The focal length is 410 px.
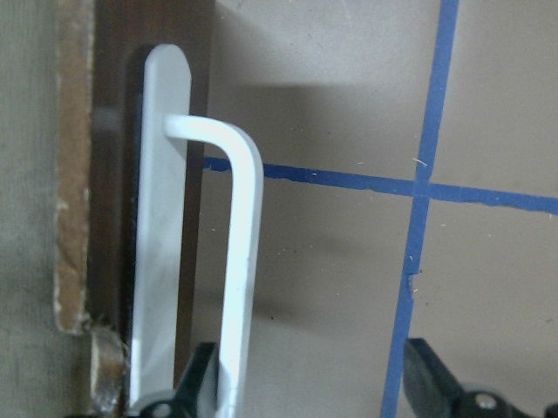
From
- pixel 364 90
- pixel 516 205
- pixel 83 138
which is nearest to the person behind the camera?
pixel 83 138

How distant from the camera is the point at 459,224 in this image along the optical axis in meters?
0.243

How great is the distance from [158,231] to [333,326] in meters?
0.169

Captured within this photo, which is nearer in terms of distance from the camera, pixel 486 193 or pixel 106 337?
pixel 106 337

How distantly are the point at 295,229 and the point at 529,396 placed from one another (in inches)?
6.84

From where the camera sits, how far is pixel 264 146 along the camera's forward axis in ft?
0.910

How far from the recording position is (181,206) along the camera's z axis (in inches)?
6.09

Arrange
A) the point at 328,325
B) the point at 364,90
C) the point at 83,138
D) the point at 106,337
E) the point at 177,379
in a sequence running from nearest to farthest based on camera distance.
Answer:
the point at 83,138
the point at 106,337
the point at 177,379
the point at 364,90
the point at 328,325

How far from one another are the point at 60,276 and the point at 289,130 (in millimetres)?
180

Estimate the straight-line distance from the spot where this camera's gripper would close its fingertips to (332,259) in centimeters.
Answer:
11.5

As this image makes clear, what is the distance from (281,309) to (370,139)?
131 mm

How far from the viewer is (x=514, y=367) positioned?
24.1 cm

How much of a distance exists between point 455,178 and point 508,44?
0.079 meters

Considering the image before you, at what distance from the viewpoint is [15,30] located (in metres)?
0.152

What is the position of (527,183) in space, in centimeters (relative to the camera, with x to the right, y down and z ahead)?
(14.0, -1.5, 22.9)

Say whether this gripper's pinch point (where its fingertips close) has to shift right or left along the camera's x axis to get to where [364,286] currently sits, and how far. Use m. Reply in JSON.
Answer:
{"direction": "right", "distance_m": 0.043}

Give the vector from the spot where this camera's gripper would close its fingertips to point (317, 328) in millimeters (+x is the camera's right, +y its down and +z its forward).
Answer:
(14, 24, 118)

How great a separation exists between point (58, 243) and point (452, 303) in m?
0.220

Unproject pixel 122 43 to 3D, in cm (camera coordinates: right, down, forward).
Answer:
(-4.8, -5.1, 12.3)

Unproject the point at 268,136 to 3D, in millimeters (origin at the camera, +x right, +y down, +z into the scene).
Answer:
(-8, -50, 276)

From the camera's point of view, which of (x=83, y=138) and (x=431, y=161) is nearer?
(x=83, y=138)

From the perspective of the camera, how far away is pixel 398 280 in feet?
0.846

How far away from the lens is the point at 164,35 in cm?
14.4

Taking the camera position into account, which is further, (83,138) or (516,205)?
(516,205)

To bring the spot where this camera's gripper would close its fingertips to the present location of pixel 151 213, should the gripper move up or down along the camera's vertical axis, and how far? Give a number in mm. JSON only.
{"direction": "up", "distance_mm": 57}

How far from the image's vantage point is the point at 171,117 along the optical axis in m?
0.141

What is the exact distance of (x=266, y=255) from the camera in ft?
0.935
